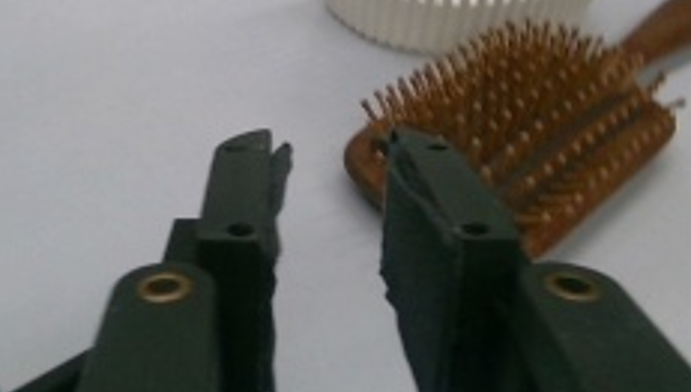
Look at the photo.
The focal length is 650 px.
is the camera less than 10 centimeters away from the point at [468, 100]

no

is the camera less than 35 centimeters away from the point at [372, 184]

yes

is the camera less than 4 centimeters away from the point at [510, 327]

no

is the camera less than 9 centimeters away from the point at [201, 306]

yes

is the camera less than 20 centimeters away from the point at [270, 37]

no

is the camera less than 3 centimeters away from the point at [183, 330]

no

